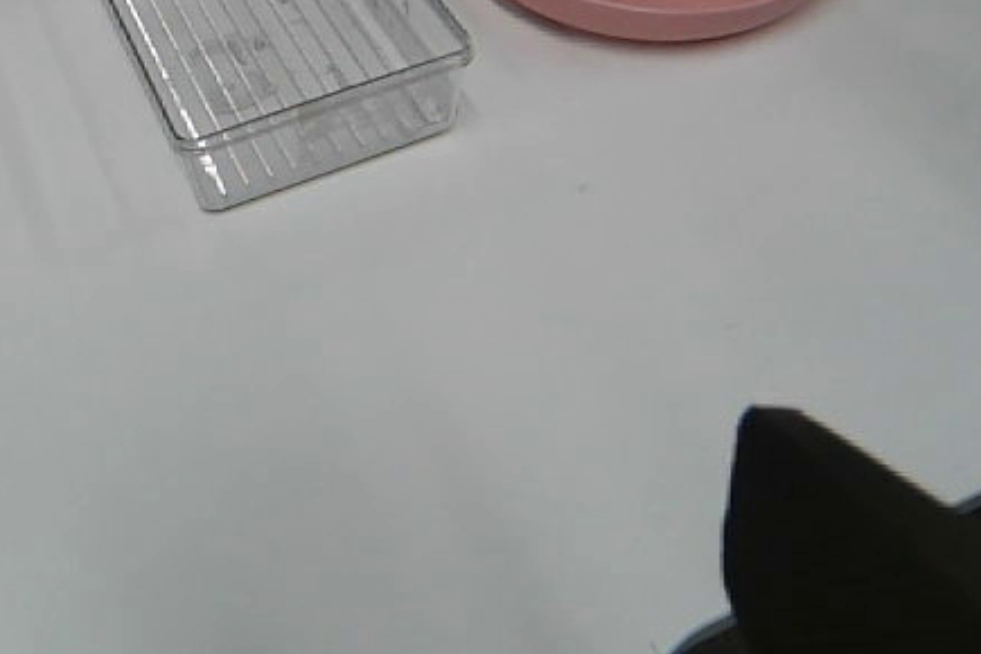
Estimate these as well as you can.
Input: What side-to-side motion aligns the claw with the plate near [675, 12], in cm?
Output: 15.4 right
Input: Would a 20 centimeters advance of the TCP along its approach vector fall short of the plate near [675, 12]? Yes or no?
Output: Yes
